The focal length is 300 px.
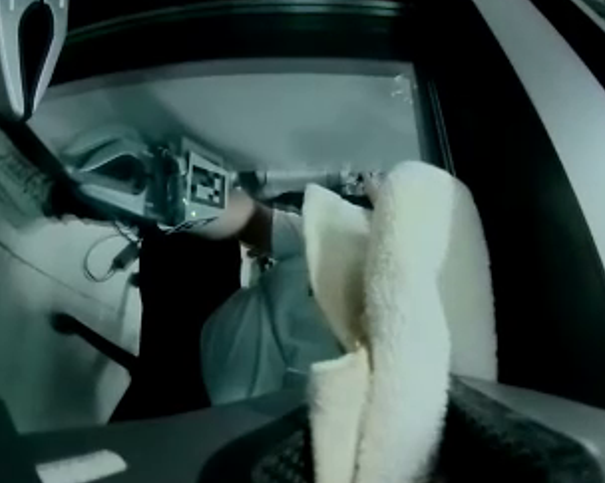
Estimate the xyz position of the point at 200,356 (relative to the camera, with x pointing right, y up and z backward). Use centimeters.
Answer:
(-20.2, -21.6, -58.6)

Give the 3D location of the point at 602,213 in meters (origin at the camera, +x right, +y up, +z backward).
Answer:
(0.093, 0.008, -0.064)

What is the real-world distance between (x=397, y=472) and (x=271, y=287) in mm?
574

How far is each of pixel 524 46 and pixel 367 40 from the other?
0.960 feet

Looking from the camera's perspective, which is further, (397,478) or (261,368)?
(261,368)

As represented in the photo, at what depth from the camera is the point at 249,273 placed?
689mm

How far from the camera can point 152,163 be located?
1.244ft

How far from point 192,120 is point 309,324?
44.1cm

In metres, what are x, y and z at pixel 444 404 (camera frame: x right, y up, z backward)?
(0.043, -0.055, -0.085)

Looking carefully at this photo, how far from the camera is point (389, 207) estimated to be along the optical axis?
105mm

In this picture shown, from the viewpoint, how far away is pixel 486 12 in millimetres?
128

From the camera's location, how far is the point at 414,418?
8.4 centimetres

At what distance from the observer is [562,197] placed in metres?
0.075

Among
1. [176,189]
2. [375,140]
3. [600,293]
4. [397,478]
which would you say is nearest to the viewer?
[600,293]

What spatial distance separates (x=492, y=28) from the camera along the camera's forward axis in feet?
0.385

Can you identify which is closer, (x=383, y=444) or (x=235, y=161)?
(x=383, y=444)

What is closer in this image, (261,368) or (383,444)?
(383,444)

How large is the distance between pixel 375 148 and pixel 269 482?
0.588 meters

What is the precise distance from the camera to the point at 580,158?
0.074m

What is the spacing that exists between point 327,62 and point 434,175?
36.9 centimetres

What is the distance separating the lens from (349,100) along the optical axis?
1.533 ft

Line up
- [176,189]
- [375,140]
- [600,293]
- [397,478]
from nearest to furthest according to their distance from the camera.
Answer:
[600,293]
[397,478]
[176,189]
[375,140]

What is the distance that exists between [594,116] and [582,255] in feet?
0.248
